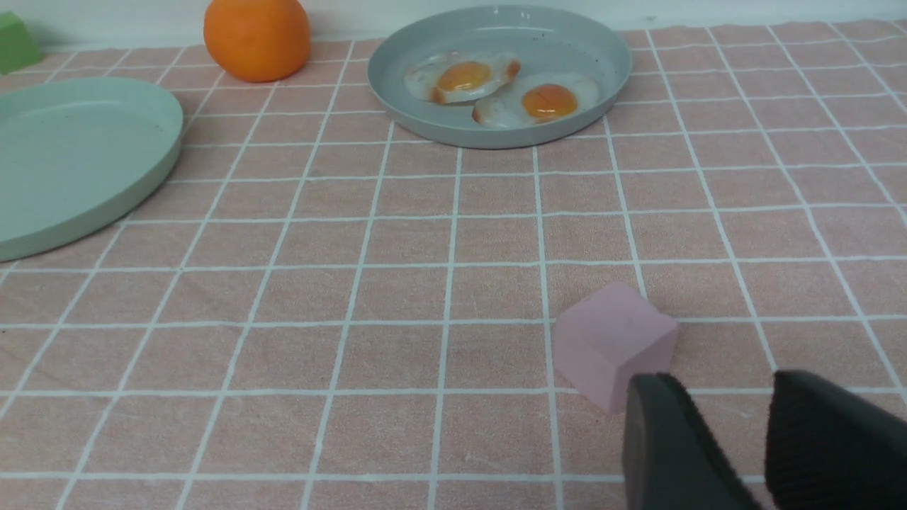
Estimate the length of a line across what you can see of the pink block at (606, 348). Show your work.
Real size ≈ 4.6 cm
Edge pixels: (572, 383), (651, 304)
Apparent size = sqrt((651 - 572)^2 + (383 - 304)^2) = 112 px
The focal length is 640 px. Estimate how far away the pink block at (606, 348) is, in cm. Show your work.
Distance = focal length * real size / apparent size = 640 * 4.6 / 112 = 26.3 cm
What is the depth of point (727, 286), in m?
0.314
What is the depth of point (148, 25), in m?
0.555
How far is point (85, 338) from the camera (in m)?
0.312
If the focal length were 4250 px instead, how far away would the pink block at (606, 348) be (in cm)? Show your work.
Distance = focal length * real size / apparent size = 4250 * 4.6 / 112 = 174.6 cm
